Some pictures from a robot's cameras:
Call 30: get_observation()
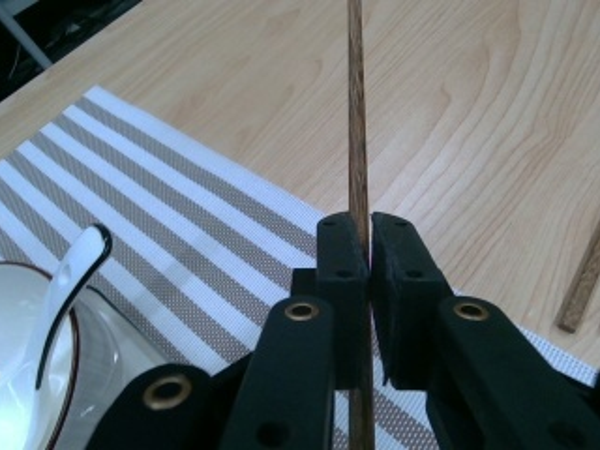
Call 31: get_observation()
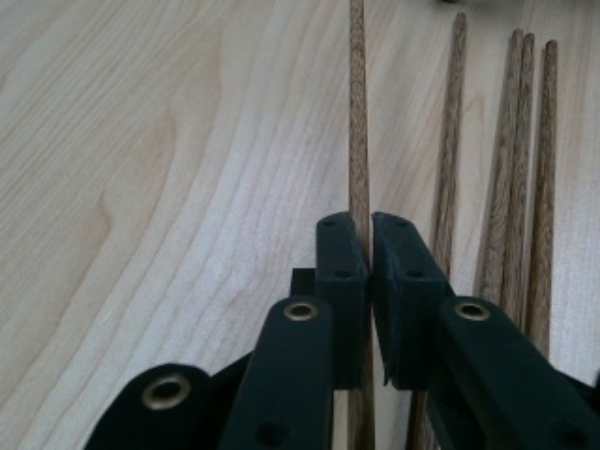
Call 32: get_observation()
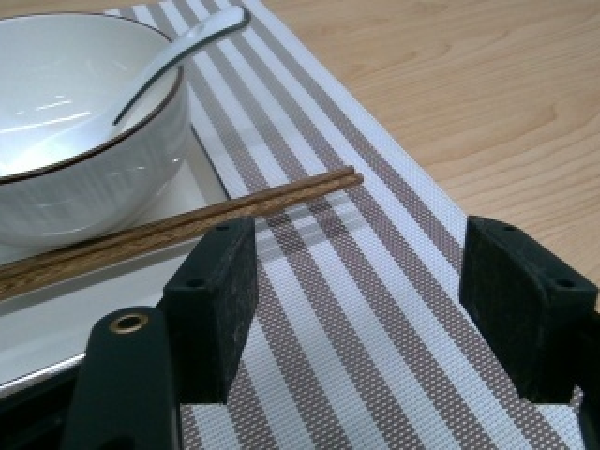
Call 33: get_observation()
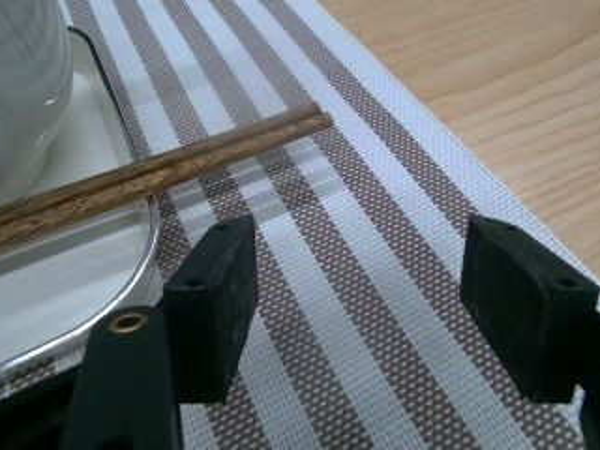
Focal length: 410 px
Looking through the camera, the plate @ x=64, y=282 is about 12.8 cm away.
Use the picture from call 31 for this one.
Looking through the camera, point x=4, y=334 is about 14.3 cm away.
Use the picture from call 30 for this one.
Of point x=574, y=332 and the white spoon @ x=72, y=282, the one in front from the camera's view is the white spoon @ x=72, y=282.
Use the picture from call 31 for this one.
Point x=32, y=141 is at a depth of 18.8 cm.
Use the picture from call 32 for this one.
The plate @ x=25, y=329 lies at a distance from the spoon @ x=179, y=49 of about 12.6 cm.
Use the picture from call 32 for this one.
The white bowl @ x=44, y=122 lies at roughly 19.7 cm from the camera.
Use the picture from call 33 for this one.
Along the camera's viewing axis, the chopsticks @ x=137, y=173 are 12.4 cm out.
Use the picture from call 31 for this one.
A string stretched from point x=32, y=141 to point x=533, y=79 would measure 22.3 cm.
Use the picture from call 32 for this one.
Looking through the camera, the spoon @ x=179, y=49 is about 15.9 cm away.
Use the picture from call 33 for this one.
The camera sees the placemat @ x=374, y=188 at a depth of 14.3 cm.
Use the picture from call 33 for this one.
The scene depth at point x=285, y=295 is 12.3 cm.
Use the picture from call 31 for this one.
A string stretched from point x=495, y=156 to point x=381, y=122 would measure 4.8 cm.
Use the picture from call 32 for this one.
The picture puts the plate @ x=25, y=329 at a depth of 16.6 cm.
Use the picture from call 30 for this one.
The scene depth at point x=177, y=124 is 30.5 cm.
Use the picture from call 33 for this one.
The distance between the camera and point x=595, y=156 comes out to 14.4 cm.
